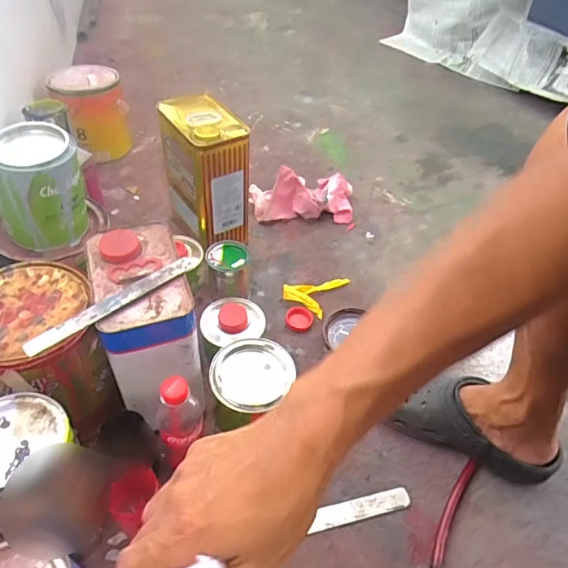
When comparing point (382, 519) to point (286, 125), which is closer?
point (382, 519)

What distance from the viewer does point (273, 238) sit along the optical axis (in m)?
1.02

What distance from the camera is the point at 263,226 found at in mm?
1050

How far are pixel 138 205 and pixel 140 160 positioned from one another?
0.20 metres

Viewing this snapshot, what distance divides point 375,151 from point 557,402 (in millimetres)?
862

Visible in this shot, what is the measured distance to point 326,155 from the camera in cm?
126.8

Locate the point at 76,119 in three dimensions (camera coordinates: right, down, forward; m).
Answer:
(-0.492, -0.390, 1.121)

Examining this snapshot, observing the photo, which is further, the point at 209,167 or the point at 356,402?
the point at 209,167

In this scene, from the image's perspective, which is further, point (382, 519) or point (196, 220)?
point (196, 220)

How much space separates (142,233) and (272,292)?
1.086ft

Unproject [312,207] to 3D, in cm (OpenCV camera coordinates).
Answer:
(6.2, -16.4, 102.1)

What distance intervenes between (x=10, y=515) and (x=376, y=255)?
0.74 meters

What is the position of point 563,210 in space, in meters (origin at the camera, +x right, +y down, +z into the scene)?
(0.152, -0.040, 0.258)

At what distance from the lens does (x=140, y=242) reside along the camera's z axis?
60.6cm

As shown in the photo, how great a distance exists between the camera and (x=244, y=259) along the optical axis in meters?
0.81

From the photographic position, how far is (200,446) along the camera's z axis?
320 millimetres

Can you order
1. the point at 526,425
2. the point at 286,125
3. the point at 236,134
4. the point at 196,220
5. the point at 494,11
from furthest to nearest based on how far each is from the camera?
the point at 494,11, the point at 286,125, the point at 196,220, the point at 236,134, the point at 526,425

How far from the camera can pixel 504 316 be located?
0.908 ft

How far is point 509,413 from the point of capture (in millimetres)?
608

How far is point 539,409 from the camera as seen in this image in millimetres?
568

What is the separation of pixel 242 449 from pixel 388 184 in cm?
96.9

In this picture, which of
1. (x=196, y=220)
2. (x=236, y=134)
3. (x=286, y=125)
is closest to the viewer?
(x=236, y=134)

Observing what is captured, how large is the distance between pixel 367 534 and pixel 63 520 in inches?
14.87
